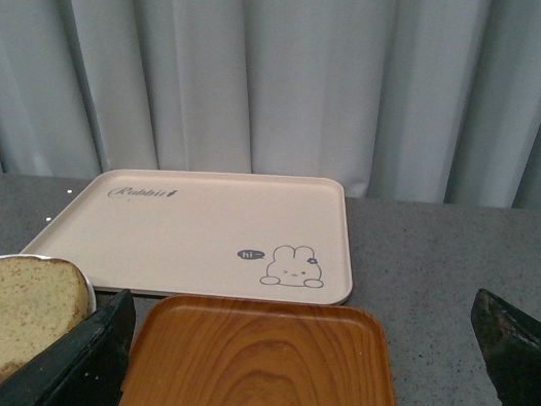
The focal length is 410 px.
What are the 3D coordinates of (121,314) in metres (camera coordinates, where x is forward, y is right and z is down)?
(0.090, -0.033, 0.025)

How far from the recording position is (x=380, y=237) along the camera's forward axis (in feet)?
1.721

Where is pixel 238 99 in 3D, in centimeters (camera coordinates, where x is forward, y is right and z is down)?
(56.1, -4.4, -14.2)

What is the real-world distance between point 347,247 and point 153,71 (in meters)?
0.359

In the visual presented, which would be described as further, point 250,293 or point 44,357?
point 250,293

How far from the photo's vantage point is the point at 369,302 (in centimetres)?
42.4

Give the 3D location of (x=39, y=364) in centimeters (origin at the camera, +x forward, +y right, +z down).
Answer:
(7.1, -4.1, 2.9)

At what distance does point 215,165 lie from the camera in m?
0.623

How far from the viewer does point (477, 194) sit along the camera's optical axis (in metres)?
0.599

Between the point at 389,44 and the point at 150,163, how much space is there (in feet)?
1.261

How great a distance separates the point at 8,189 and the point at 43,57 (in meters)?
0.219

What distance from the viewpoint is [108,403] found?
3.32 inches

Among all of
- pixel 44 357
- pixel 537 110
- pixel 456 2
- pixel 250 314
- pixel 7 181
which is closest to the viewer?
pixel 44 357

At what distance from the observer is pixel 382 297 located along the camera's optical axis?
430mm

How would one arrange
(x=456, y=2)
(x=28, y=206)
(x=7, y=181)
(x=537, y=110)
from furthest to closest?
1. (x=7, y=181)
2. (x=28, y=206)
3. (x=537, y=110)
4. (x=456, y=2)

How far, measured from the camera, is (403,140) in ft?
1.886

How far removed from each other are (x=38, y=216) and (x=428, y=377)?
20.62 inches

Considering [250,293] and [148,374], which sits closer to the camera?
[148,374]

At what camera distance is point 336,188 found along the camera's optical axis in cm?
60.8

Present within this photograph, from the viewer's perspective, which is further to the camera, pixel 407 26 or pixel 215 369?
pixel 407 26

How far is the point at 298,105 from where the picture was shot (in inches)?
22.18

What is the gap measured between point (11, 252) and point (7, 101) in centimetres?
26.4

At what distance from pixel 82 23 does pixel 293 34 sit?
0.891 feet
